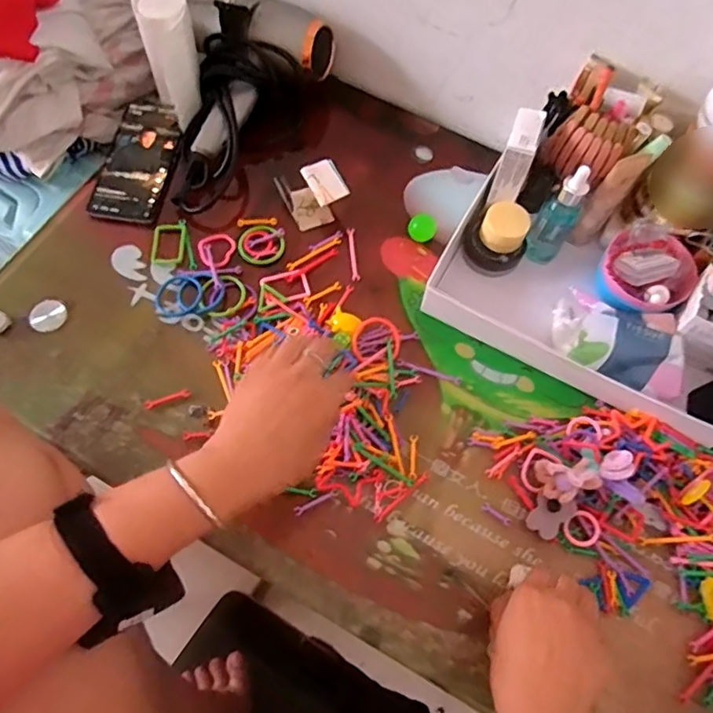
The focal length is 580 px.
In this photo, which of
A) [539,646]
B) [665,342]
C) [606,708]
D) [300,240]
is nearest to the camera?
[539,646]

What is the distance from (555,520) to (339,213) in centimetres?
37.2

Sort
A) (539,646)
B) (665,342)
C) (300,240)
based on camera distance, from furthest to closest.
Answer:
(300,240) → (665,342) → (539,646)

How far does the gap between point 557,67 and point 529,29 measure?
4.5 cm

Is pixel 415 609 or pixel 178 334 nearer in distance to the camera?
pixel 415 609

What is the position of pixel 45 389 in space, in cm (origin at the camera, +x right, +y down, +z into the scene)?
(-29.0, 3.1, 54.1)

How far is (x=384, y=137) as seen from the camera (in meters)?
0.673

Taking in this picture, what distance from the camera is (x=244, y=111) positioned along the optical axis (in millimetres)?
629

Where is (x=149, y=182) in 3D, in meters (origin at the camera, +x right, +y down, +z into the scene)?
(-0.220, -0.185, 0.619)

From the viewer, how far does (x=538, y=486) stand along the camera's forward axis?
0.514m

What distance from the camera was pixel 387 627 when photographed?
0.471m

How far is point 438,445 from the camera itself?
0.536 m

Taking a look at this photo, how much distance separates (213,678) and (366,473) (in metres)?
0.363

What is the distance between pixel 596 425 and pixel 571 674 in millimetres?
221

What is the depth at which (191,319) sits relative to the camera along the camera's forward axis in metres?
0.575

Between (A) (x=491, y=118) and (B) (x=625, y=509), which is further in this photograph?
(A) (x=491, y=118)

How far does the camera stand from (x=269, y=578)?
1.587 ft

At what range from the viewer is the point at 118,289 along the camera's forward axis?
1.902 feet

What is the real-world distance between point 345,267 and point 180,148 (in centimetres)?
23.1

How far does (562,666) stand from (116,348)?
0.457m

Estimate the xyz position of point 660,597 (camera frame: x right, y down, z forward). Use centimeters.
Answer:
(25.7, 20.3, 49.1)

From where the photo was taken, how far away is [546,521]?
495 millimetres

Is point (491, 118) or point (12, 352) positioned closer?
point (12, 352)
